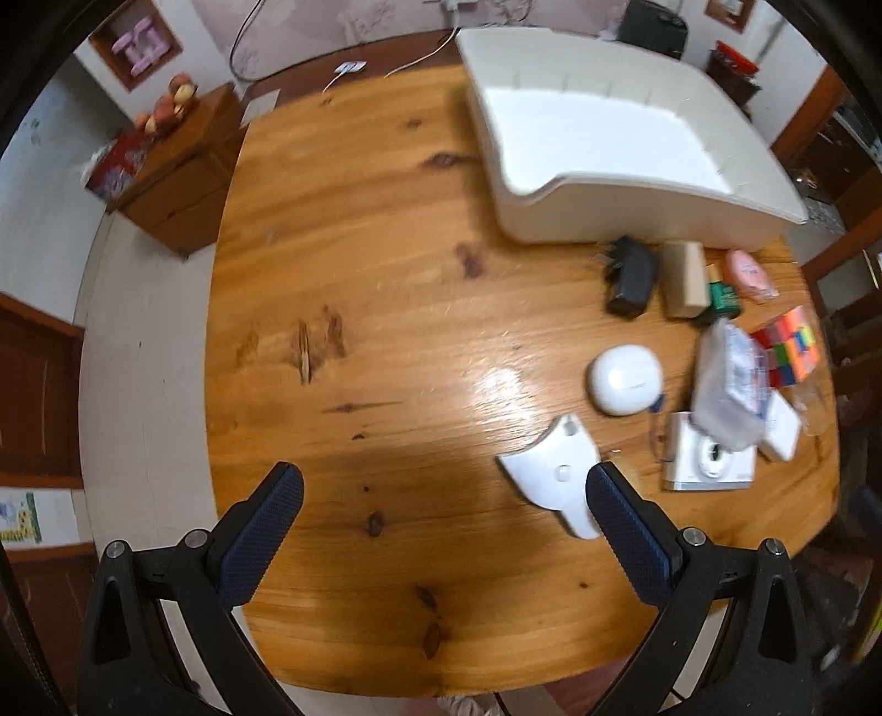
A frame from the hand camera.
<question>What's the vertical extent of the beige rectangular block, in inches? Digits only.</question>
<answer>1.7</answer>
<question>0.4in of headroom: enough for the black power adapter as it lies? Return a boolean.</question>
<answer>false</answer>
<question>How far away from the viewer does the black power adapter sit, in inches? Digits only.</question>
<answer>8.0</answer>
